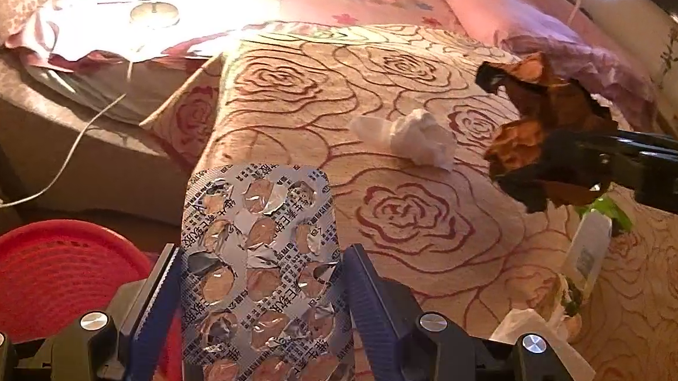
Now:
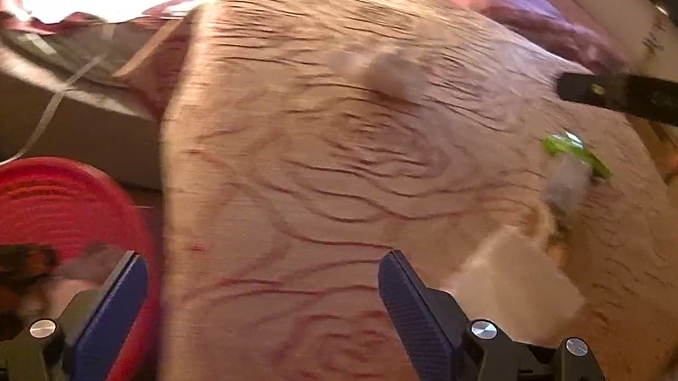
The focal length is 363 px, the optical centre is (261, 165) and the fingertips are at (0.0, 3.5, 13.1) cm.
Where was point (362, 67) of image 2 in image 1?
[389, 134]
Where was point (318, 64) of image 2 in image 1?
[343, 129]
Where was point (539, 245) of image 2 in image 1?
[558, 315]
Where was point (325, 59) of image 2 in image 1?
[351, 125]
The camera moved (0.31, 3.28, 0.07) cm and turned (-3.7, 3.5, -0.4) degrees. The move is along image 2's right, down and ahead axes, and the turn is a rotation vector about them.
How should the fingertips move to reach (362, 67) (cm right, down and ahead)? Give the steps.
In image 1: (389, 134)
Lens distortion: too large to triangulate
Estimated depth ≈ 23.4 cm
Right of the camera ≈ 6.9 cm
Down from the camera ≈ -6.7 cm
From the fingertips = (right, down, depth) - fingertips = (6.9, -6.7, 23.4) - (0.0, 3.5, 13.1) = (6.9, -10.2, 10.3) cm
Between the fingers? no
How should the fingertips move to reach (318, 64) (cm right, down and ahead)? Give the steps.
In image 1: (343, 129)
Lens distortion: too large to triangulate
Estimated depth ≈ 26.0 cm
Right of the camera ≈ 4.2 cm
Down from the camera ≈ -7.5 cm
From the fingertips = (right, down, depth) - fingertips = (4.2, -7.5, 26.0) - (0.0, 3.5, 13.1) = (4.2, -11.0, 12.9) cm
Between the fingers? no
